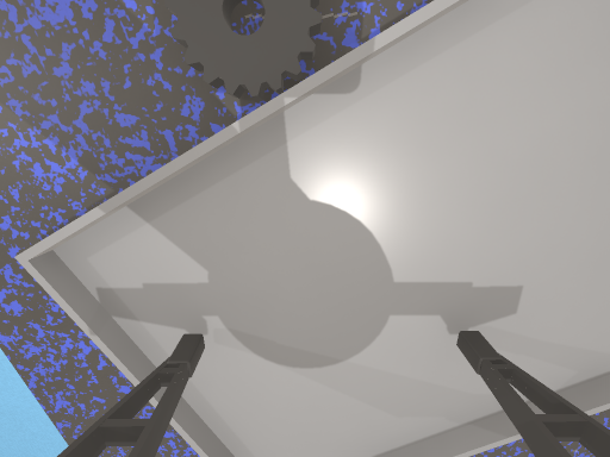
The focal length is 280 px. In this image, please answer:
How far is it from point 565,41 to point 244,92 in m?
0.103

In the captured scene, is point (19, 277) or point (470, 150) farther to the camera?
point (19, 277)

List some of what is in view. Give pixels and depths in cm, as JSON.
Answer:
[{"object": "tray", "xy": [372, 243], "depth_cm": 10.8}, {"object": "gear", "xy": [247, 52], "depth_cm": 8.3}]

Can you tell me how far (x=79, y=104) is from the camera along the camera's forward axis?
0.316 feet

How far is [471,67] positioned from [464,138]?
22mm

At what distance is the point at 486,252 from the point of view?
0.357ft

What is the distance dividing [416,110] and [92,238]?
0.130 meters

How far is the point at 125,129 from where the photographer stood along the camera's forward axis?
0.099 metres

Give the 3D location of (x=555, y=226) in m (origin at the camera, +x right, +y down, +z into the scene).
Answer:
(0.096, -0.001, 0.105)

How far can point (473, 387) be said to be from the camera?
0.129 m

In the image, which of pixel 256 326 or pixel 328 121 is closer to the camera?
pixel 328 121

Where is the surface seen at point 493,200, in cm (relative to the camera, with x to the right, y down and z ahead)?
(7.0, -1.0, 10.2)

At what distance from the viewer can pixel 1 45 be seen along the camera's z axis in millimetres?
91

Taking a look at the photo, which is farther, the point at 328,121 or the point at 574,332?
the point at 574,332

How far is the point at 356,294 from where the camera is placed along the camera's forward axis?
11.5cm

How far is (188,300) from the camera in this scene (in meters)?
0.116

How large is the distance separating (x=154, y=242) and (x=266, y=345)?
6.5 centimetres

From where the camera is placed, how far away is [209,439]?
135 mm
